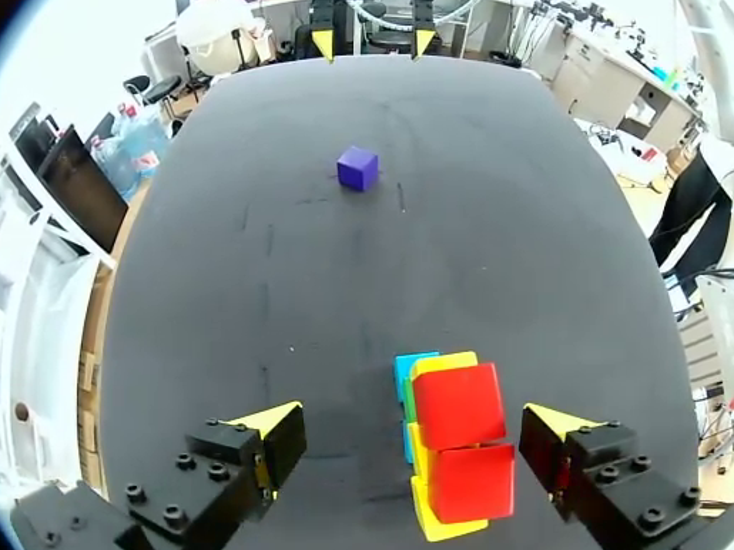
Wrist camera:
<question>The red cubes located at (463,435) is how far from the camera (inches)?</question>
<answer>Roughly 3.7 in.</answer>
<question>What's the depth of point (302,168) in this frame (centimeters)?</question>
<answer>Roughly 32.4 cm.</answer>
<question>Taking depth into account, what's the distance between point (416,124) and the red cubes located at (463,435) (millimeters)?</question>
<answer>Roughly 374 mm.</answer>
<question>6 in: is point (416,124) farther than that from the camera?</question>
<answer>Yes.</answer>
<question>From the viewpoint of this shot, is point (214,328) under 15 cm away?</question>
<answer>No.</answer>
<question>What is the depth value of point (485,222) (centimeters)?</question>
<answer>Roughly 28.4 cm.</answer>
